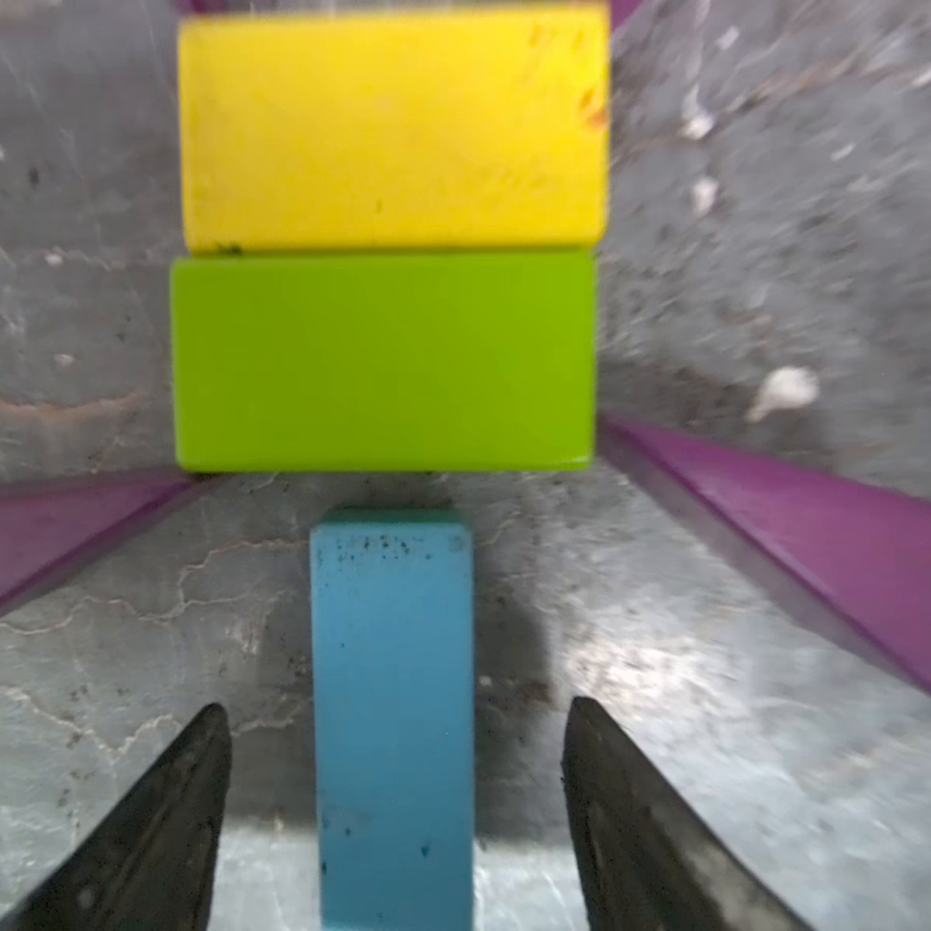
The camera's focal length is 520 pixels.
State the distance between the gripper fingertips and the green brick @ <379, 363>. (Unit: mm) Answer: ~65 millimetres
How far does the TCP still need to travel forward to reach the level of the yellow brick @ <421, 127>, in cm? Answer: ~2.0 centimetres
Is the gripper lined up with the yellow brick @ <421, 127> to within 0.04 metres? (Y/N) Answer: N
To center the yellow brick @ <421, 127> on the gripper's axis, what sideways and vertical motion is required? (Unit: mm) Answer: right 3 millimetres, up 92 millimetres
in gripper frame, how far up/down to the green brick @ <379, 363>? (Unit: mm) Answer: up 64 millimetres
